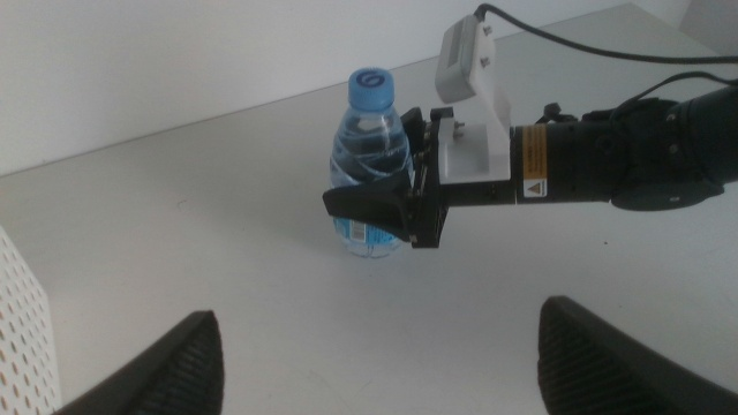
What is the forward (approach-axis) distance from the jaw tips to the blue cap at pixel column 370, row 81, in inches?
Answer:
~10 in
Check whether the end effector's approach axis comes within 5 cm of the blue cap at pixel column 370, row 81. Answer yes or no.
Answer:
yes
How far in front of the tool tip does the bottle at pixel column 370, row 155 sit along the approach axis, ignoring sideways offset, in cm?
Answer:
~26 cm
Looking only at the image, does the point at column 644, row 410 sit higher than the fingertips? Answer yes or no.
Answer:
no
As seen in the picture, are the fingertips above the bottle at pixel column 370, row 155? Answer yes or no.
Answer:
no
